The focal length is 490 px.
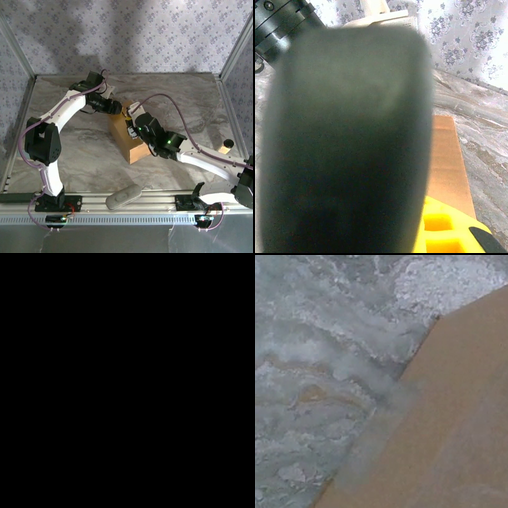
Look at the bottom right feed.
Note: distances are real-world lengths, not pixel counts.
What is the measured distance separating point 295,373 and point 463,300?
85mm

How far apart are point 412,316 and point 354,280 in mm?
30

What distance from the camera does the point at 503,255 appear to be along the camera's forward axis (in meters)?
0.245

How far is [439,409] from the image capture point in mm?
151

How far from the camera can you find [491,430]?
0.111 meters

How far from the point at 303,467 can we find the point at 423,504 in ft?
0.357

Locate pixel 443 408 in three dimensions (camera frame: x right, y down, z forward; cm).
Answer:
(1.9, 0.8, 15.0)

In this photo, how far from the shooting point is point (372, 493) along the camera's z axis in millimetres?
157

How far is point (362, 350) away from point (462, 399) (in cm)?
9.3

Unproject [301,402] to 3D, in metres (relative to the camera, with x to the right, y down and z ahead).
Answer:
(-0.032, 0.009, 0.219)

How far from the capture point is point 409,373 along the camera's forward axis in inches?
8.54

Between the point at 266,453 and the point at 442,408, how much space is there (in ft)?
0.306

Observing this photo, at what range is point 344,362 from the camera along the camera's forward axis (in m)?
0.224

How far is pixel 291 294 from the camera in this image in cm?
22.0

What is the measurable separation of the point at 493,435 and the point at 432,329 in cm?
12.7

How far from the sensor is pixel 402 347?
0.756 ft

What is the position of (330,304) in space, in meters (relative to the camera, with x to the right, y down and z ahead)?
(-0.021, -0.033, 0.224)

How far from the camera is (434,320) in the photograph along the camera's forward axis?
9.23 inches
